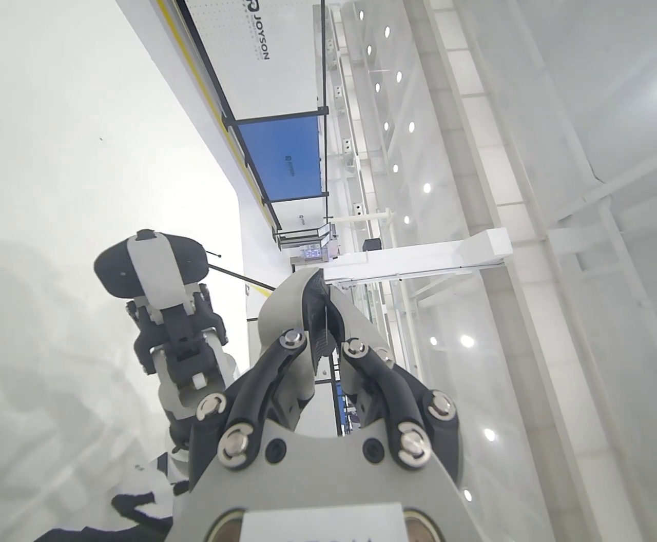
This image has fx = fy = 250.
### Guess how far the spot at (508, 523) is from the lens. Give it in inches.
142.9 in

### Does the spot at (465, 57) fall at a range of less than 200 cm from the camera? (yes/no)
no

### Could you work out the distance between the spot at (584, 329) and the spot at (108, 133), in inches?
188.4 in

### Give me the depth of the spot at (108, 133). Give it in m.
0.283 m

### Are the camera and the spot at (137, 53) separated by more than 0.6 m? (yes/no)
no

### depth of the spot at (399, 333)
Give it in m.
5.958 m

